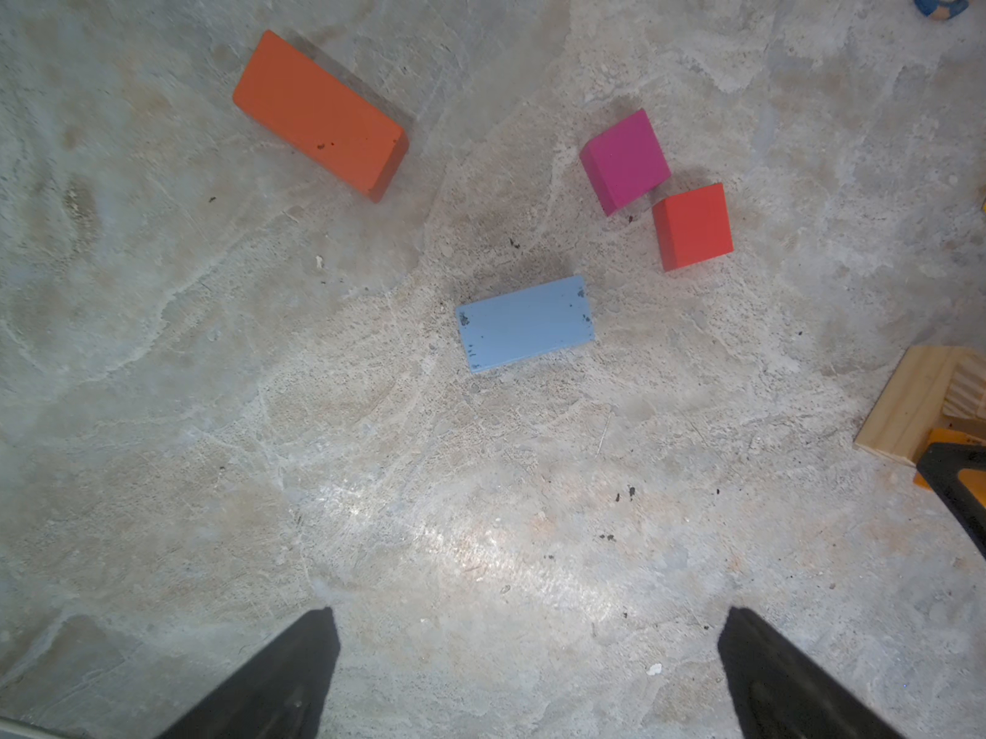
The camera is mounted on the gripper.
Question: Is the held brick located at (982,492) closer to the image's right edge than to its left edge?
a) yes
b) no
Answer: a

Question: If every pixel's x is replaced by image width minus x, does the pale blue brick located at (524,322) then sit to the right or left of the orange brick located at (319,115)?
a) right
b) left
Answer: b

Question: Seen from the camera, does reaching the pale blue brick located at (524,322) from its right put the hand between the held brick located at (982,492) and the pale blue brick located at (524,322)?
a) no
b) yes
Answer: b

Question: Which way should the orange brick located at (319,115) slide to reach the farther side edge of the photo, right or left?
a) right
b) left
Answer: a

